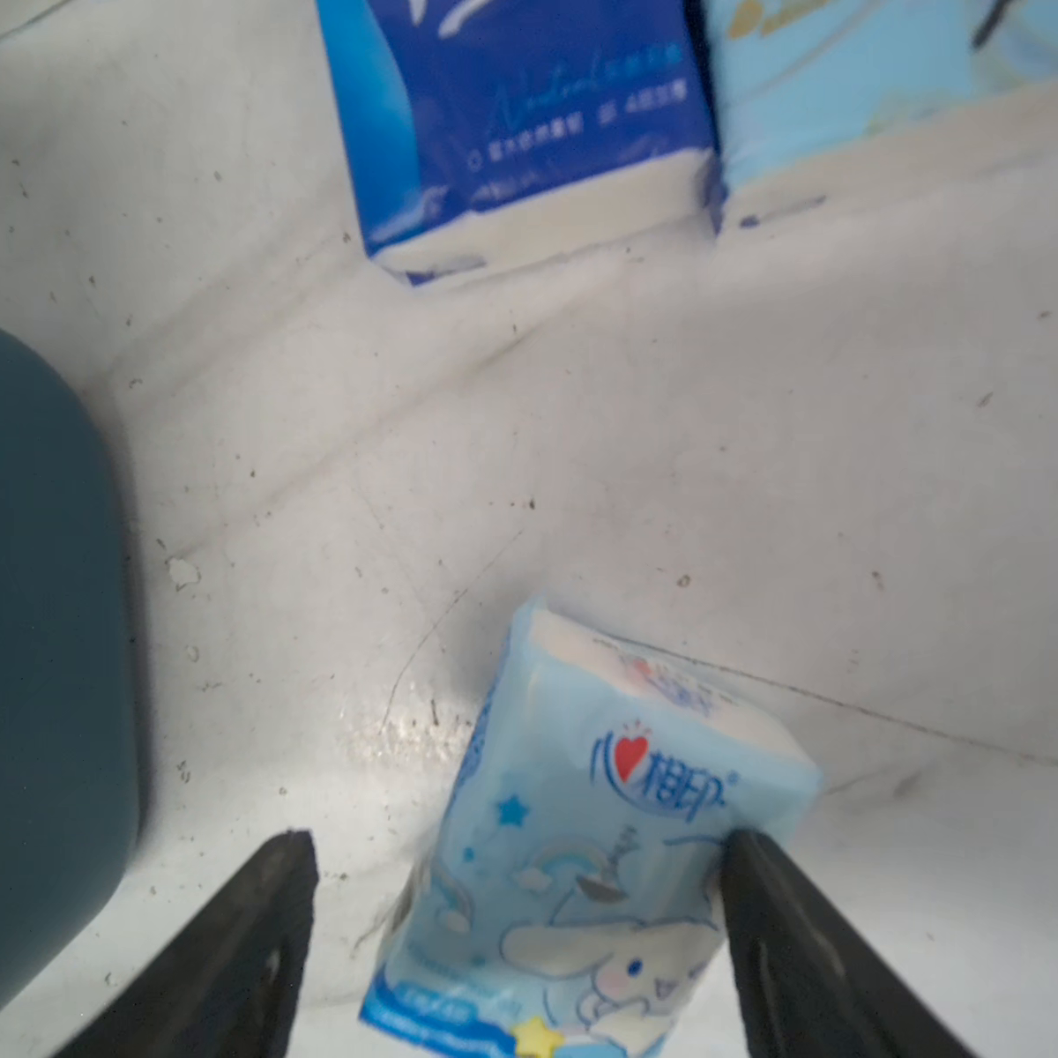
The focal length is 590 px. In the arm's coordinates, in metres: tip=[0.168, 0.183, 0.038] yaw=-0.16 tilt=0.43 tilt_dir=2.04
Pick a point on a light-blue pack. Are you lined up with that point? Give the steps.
Light-blue pack: at (555, 931)
Going straight down, the gripper lands at: (524, 868)
Gap right in the picture ≈ 0.006 m
Gap up in the picture ≈ -0.007 m
Picture right, in the arm's axes = (cos(yaw), sin(yaw)) = (cos(-0.16), sin(-0.16)) = (0.987, -0.159)
Picture up, in the arm's axes = (-sin(yaw), cos(yaw)) = (0.159, 0.987)
Move = gap right · picture right + gap up · picture up = 0.006 · (0.987, -0.159) + (-0.007) · (0.159, 0.987) = (0.005, -0.008) m
New position = tip + move = (0.168, 0.183) + (0.005, -0.008) = (0.173, 0.175) m
Distance to move = √(0.005² + (-0.008)²) = 0.009 m
Lined up (within 0.02 m)? 0.009 < 0.02, so yes
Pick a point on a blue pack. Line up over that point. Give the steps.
Blue pack: at (497, 100)
Going straight down, the gripper lands at: (524, 868)
Gap right in the picture ≈ -0.003 m
Gap up in the picture ≈ 0.106 m
Picture right, in the arm's axes = (cos(yaw), sin(yaw)) = (cos(-0.16), sin(-0.16)) = (0.987, -0.159)
Picture up, in the arm's axes = (-sin(yaw), cos(yaw)) = (0.159, 0.987)
Move = gap right · picture right + gap up · picture up = -0.003 · (0.987, -0.159) + 0.106 · (0.159, 0.987) = (0.014, 0.105) m
New position = tip + move = (0.168, 0.183) + (0.014, 0.105) = (0.182, 0.288) m
Distance to move = √(0.014² + 0.105²) = 0.106 m
Lined up before moving (within 0.02 m)? 0.106 ≥ 0.02, so no
